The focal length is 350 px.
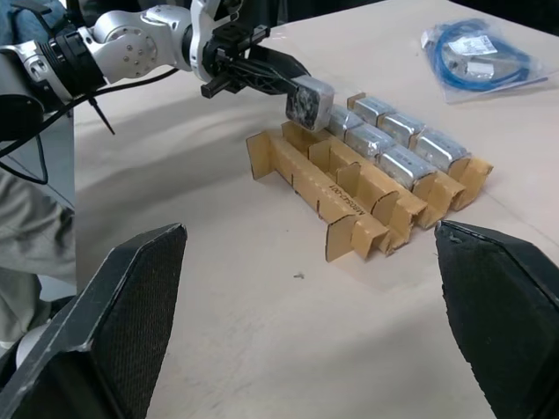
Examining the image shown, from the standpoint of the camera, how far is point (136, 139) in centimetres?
45.1

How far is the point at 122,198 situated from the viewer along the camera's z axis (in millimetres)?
374

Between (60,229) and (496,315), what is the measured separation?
91.4cm

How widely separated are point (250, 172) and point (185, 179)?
0.240ft

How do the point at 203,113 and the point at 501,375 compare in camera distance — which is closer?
the point at 501,375

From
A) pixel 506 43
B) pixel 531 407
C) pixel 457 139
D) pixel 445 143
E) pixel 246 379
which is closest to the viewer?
pixel 531 407

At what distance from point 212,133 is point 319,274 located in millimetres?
248

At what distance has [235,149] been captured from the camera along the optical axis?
16.48 inches

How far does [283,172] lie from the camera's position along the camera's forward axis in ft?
1.21

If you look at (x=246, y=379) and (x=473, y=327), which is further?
(x=246, y=379)

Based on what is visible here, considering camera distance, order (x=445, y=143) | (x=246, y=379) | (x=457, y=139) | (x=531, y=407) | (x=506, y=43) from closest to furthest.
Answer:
(x=531, y=407) < (x=246, y=379) < (x=445, y=143) < (x=457, y=139) < (x=506, y=43)

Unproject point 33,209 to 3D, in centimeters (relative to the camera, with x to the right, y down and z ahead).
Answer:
(-55.1, -0.1, 76.1)

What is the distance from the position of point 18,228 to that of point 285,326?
754mm

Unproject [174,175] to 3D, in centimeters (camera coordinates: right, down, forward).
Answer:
(-11.9, -3.9, 39.3)

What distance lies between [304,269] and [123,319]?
24.1 cm

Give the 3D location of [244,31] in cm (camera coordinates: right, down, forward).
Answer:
(-3.5, -17.9, 34.7)

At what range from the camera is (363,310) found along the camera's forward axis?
26.5cm

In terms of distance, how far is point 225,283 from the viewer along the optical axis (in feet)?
0.96

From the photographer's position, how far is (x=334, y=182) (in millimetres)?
317

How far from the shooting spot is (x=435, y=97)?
0.47 metres

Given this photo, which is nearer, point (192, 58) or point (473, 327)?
point (473, 327)

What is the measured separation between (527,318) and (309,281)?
0.753ft

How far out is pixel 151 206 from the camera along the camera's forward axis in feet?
1.19
